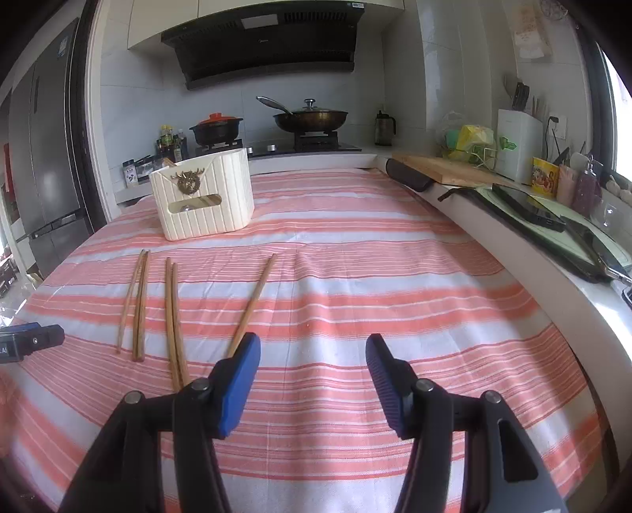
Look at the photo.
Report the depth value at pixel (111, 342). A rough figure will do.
Roughly 18 cm.
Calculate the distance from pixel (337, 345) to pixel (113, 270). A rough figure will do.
Roughly 37 cm.
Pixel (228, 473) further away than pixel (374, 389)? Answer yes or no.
No.
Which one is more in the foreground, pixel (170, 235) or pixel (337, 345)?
Pixel (337, 345).
